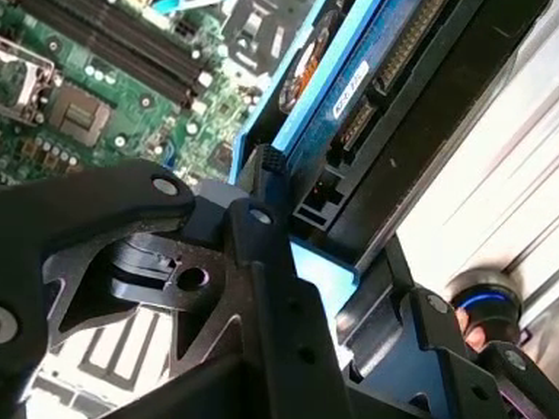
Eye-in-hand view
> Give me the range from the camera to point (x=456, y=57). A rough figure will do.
0.12 meters
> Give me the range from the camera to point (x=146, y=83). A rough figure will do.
0.42 meters
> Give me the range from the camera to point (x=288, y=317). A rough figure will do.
0.09 meters
